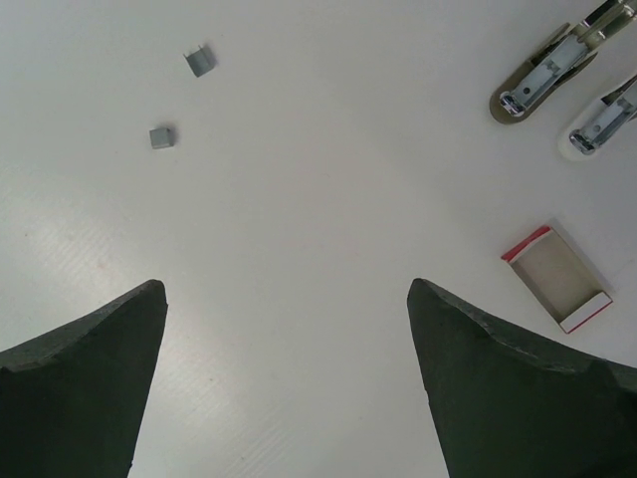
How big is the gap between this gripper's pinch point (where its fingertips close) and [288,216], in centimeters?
15.9

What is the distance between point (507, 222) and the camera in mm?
303

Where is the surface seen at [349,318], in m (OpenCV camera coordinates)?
(0.022, 0.057, 0.311)

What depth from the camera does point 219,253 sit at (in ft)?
1.008

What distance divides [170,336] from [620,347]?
0.321m

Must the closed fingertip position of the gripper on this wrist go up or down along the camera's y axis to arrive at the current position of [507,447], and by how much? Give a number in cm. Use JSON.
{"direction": "down", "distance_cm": 2.4}

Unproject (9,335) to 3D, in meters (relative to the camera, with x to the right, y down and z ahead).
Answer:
(-0.240, 0.074, 0.314)

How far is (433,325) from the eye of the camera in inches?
5.00

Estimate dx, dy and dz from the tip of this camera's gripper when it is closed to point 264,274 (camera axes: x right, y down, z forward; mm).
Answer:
(-28, 8, 159)

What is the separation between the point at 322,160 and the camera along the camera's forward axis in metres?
0.301

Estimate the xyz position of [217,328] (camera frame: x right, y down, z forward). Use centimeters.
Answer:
(-7.5, 6.6, 31.2)

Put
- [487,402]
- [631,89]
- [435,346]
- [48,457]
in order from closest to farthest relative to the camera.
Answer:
[48,457] < [487,402] < [435,346] < [631,89]

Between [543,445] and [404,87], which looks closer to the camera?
[543,445]

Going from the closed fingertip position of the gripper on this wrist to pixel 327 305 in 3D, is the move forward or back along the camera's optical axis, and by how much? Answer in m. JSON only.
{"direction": "forward", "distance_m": 0.161}

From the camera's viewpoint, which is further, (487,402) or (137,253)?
(137,253)

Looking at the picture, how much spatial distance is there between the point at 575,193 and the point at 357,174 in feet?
0.487

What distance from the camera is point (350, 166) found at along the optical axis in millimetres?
301

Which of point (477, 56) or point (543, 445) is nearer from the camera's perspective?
point (543, 445)

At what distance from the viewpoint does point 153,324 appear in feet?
0.430

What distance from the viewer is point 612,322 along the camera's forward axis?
1.011 feet

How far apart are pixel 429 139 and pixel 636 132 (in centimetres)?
13.6

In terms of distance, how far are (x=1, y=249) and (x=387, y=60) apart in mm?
316

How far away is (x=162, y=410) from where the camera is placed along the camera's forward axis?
0.318 meters

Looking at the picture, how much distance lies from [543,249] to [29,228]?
37.2 centimetres

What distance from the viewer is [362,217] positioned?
0.304 metres

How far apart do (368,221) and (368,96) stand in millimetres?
86

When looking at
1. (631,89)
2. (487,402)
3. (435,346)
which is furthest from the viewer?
(631,89)
